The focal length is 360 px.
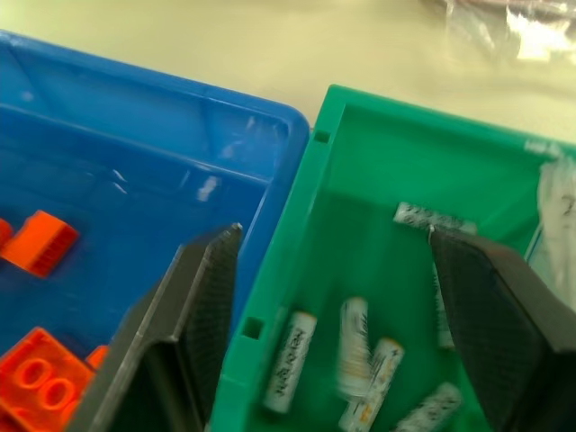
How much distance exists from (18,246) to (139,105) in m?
0.10

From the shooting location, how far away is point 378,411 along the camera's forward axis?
0.571 feet

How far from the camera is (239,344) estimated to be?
11.9cm

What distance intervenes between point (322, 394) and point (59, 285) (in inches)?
6.12

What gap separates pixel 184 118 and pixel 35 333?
0.13 m

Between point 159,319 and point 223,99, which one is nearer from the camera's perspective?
point 159,319

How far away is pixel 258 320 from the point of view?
124mm

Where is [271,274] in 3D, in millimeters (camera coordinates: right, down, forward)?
(-4, 22, 132)

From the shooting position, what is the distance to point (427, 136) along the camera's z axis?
0.549 feet

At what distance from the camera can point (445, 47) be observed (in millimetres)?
298

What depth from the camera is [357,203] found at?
0.22 meters

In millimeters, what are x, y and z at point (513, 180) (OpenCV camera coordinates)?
(112, -17, 171)

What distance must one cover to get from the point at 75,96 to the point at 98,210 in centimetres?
7.1

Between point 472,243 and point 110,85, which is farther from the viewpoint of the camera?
point 110,85

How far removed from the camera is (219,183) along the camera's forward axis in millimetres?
226

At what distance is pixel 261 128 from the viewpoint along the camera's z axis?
18.6cm

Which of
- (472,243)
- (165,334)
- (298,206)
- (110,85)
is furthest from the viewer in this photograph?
(110,85)

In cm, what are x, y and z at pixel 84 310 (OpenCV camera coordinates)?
(-10.9, 5.2, 19.2)

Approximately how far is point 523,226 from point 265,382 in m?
0.15

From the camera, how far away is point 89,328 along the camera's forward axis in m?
0.19

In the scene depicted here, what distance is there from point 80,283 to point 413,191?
197 millimetres

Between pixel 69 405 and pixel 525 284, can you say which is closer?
pixel 525 284

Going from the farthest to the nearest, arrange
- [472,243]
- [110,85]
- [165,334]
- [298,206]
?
[110,85]
[298,206]
[472,243]
[165,334]
